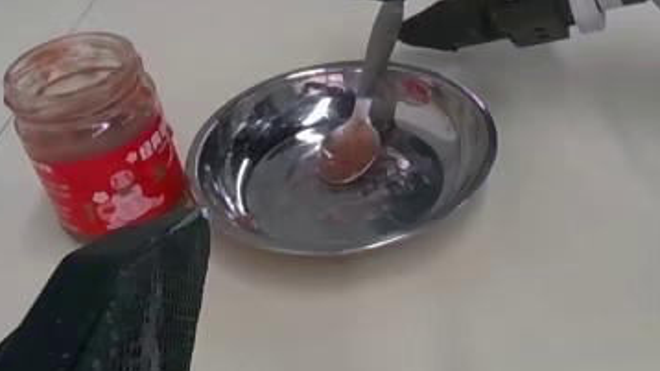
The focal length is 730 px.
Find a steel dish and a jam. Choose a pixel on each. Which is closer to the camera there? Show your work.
Steel dish: pixel (448, 159), depth ≈ 33.6 cm
Jam: pixel (91, 135), depth ≈ 28.8 cm
Comparison: 28.8 < 33.6
Closer: jam
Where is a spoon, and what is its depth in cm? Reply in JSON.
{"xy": [360, 113], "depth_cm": 35.6}
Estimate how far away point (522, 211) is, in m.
0.319
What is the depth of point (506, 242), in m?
0.305
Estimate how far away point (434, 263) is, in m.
0.299
